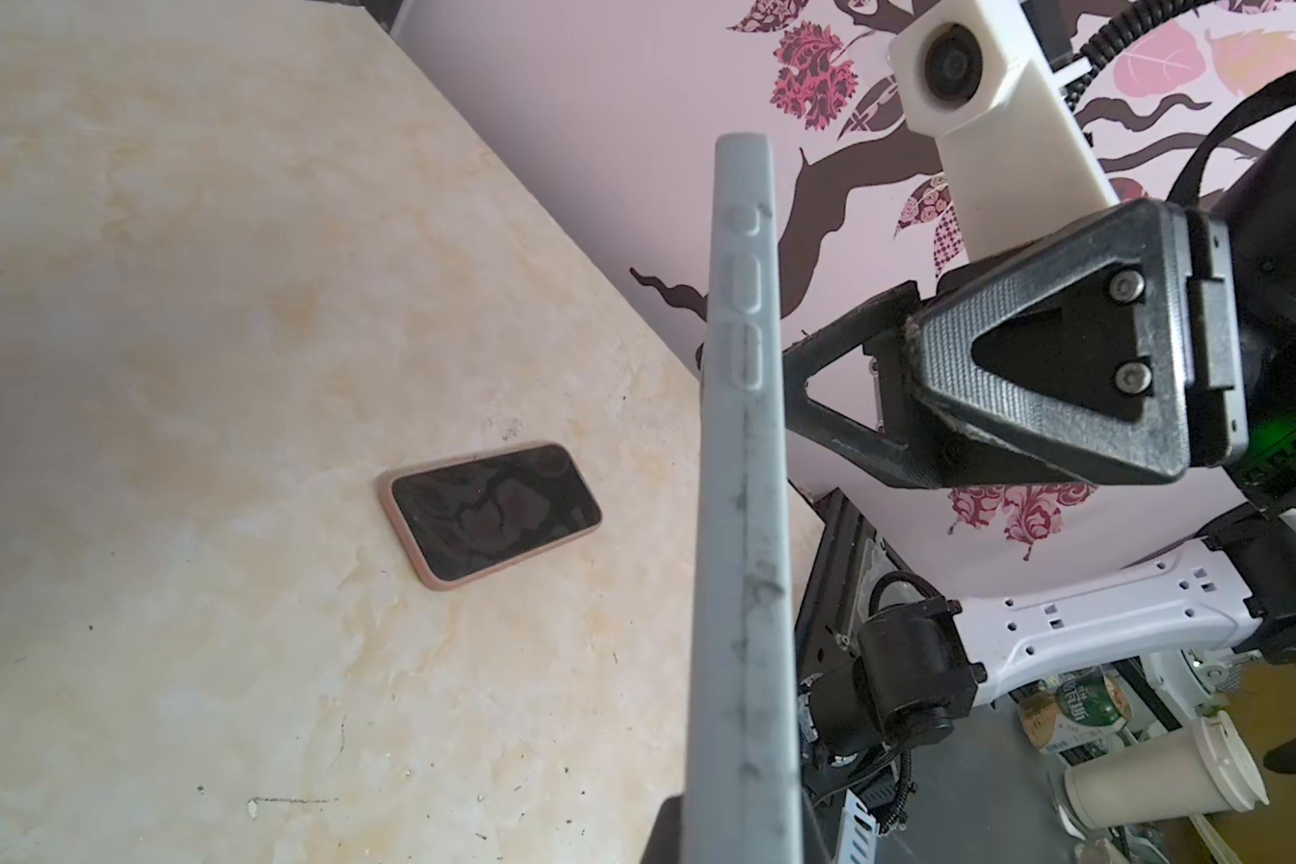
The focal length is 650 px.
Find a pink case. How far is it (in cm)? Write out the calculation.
Location: (489, 513)
Opposite edges: (472, 459), (514, 563)
Apparent size = sqrt((514 - 472)**2 + (563 - 459)**2) = 112 px
Physical size ~ 7.4 cm
Depth = focal length * physical size / apparent size = 650 * 7.4 / 112 = 42.9 cm
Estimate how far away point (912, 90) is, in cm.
19.9
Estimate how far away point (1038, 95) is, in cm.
18.7
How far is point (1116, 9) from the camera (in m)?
0.537
